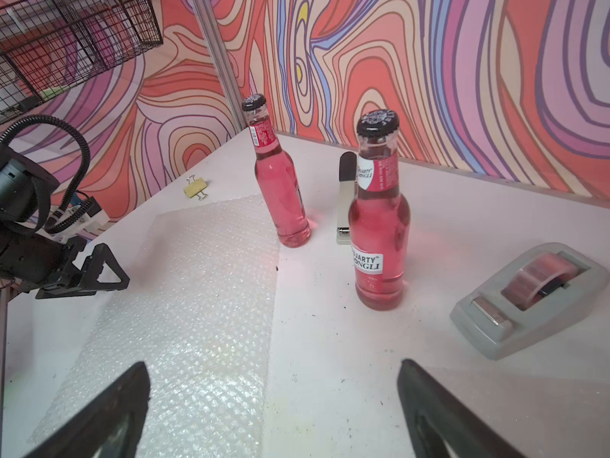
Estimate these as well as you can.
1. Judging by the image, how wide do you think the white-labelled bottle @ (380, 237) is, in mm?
About 52 mm
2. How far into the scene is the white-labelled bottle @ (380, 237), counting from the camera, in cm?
About 22.9 cm
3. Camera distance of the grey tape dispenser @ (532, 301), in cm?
About 24.1 cm
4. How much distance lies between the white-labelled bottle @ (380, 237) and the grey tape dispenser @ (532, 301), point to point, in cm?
About 15.9 cm
